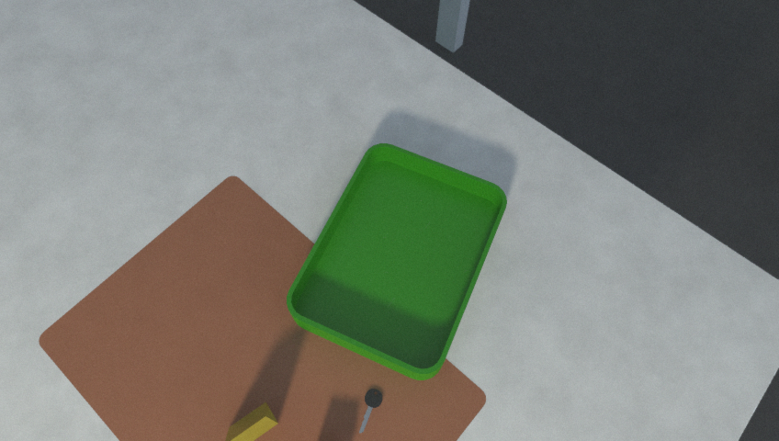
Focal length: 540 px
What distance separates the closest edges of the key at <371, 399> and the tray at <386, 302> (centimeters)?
3.2

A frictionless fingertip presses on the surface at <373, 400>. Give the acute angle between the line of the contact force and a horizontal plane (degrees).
90

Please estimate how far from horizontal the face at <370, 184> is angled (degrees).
0

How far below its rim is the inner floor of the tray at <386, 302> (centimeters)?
4.0

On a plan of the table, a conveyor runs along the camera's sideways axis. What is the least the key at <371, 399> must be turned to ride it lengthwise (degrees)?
77

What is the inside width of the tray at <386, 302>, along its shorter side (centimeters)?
21.0

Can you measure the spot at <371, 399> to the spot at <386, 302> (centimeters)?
13.0

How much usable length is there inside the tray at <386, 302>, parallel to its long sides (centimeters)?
28.4

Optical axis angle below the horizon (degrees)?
64

